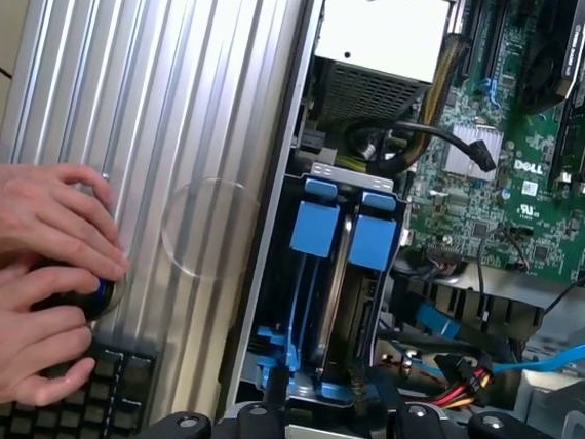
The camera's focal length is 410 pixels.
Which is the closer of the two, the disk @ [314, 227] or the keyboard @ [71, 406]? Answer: the disk
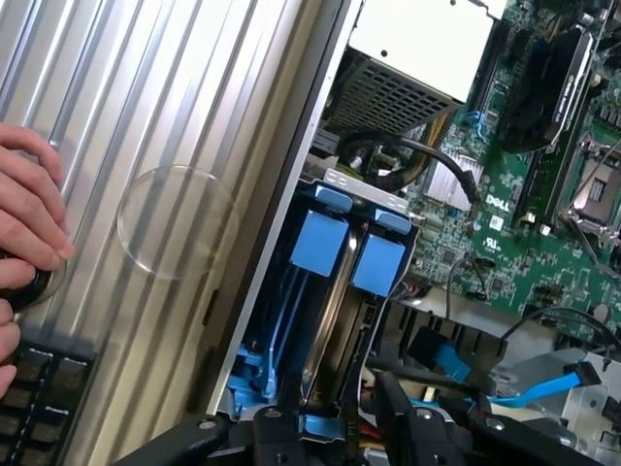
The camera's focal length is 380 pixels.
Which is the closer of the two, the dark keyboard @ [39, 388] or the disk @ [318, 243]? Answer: the disk
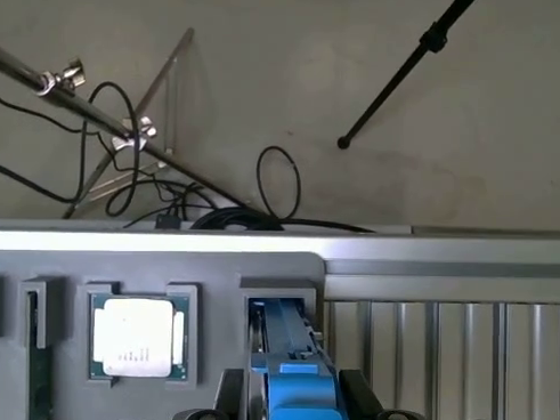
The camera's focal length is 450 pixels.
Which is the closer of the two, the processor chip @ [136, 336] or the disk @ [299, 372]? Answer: the disk
